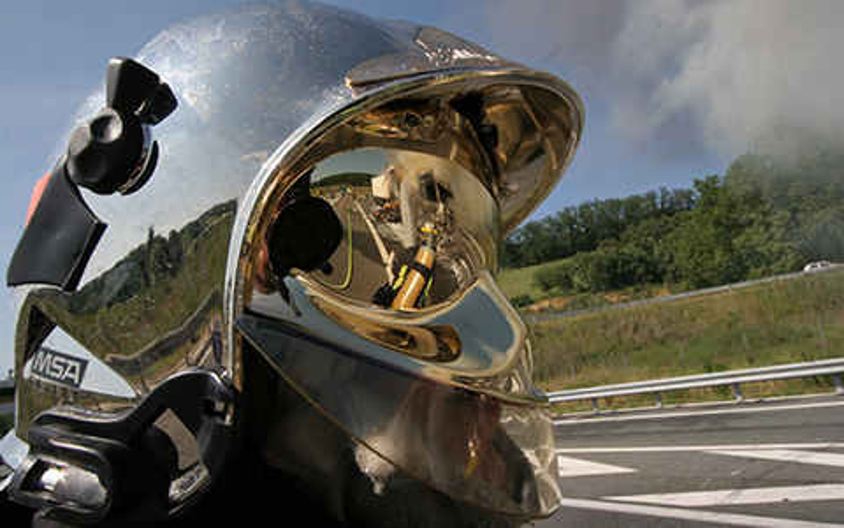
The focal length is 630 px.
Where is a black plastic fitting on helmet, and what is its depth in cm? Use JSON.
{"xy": [95, 171], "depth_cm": 30.3}
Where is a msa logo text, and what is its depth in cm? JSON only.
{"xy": [58, 368], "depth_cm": 33.4}
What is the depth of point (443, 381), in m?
0.28
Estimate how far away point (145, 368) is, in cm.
30.5
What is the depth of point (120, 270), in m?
0.31
